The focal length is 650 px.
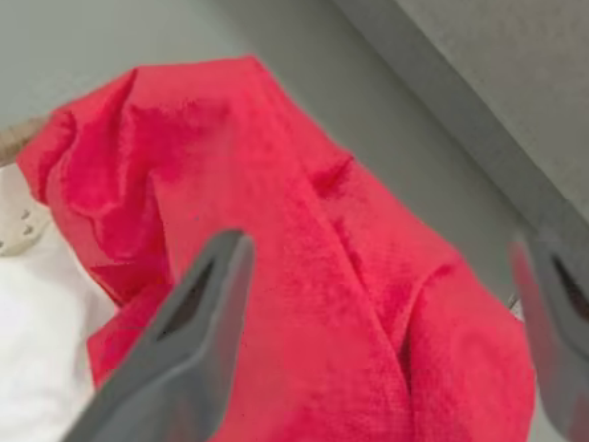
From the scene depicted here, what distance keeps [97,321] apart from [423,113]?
0.29m

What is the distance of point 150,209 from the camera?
232 mm

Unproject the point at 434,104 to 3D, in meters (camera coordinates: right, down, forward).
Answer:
(0.092, -0.077, 0.414)

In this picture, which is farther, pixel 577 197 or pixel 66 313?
pixel 577 197

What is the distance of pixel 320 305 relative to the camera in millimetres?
190

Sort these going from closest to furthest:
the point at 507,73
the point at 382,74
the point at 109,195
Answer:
the point at 109,195
the point at 507,73
the point at 382,74

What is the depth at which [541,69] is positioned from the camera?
0.32 metres

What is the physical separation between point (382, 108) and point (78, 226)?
0.28 metres

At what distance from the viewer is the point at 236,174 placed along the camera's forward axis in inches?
8.01

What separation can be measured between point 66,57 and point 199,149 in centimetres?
23.4

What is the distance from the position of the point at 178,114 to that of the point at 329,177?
5.4cm

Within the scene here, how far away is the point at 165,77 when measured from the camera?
0.22 meters

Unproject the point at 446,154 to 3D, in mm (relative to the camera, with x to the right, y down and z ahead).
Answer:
(114, -49, 470)

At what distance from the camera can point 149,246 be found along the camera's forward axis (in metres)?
0.24

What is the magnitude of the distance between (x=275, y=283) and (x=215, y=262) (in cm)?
9.7

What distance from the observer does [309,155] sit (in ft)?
0.71

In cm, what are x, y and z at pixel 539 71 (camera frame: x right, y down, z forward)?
(12.7, -7.8, 32.0)

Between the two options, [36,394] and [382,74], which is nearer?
[36,394]

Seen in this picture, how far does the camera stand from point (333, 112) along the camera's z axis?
1.484 feet

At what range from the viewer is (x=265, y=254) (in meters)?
0.20

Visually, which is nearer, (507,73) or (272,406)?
(272,406)

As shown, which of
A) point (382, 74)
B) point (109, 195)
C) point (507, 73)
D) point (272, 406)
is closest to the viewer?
point (272, 406)
